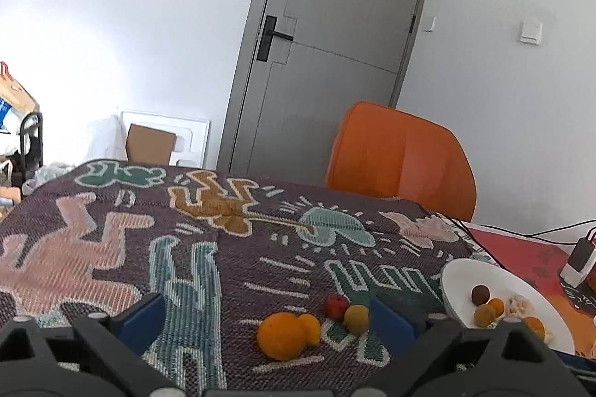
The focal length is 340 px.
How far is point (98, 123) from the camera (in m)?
1.44
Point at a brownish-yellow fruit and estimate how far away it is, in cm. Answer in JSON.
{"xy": [357, 319], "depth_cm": 29.0}
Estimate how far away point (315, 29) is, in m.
1.53
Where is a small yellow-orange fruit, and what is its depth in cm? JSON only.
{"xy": [311, 325], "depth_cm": 27.0}
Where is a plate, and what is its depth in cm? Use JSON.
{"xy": [457, 276], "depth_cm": 37.1}
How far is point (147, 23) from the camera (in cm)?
139.9
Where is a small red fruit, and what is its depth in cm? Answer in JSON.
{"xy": [336, 305], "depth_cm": 30.4}
